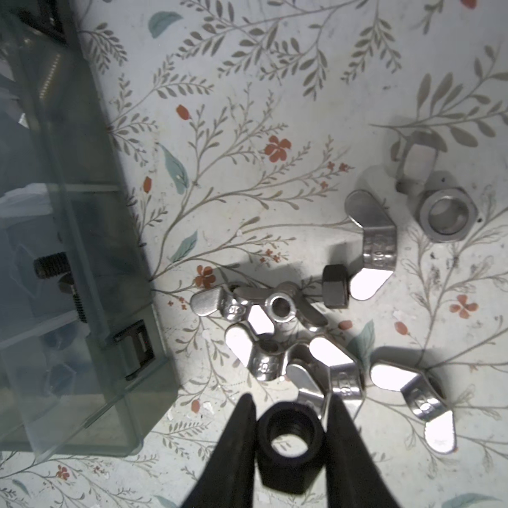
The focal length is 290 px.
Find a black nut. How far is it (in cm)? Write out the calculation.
Location: (288, 475)
Edges: (257, 447), (324, 447)
Span in pixels = 324 - 257 = 67 px
Real span ≈ 1.8 cm
Depth = focal length * real span / span in pixels = 290 * 1.8 / 67 = 7.8 cm
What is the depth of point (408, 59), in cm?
13.7
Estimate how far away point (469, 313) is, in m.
0.15
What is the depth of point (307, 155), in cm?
15.8
